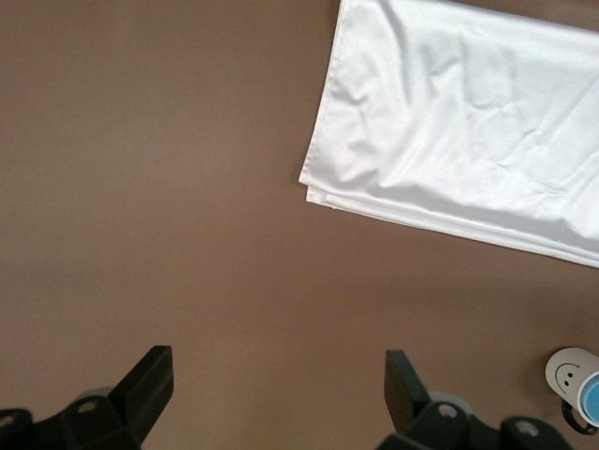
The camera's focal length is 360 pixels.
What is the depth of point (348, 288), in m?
0.618
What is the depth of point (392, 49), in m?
0.570
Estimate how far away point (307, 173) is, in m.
0.588
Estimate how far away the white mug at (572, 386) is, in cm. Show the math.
Actual size ≈ 12.1 cm
Edges: (572, 348), (572, 426)
Size in pixels = 426 − 348 = 78 px
Distance = focal length × actual size ÷ size in pixels = 360 × 12.1 ÷ 78 = 55.8 cm
